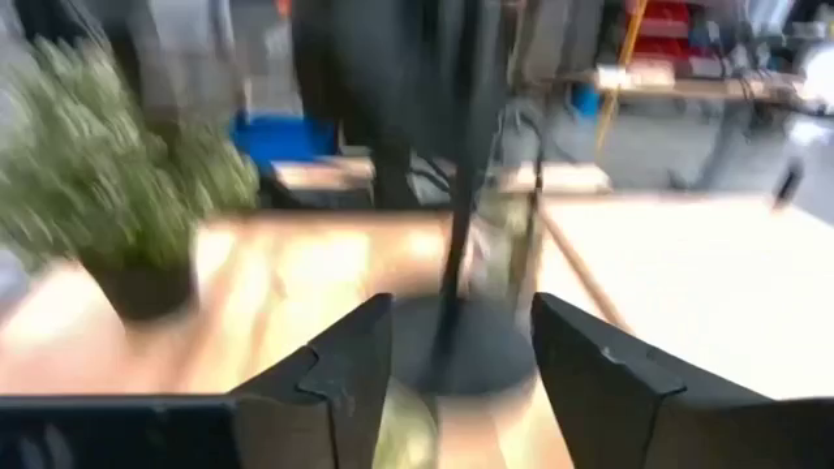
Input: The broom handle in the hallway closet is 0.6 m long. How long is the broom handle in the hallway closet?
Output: 0.6 m.
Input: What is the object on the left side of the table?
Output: A green potted plant.
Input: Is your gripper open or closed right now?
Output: It's open.
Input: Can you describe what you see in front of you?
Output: I see a blurry view of a light wooden tabletop, with my two dark gripper fingers at the bottom. On the table there's a leafy green plant in a dark pot and a dark round base with a thin upright pole. Behind it is a cluttered room with cables, something blue and what look like red shelves or bins.
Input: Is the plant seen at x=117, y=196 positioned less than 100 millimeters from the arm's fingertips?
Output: No
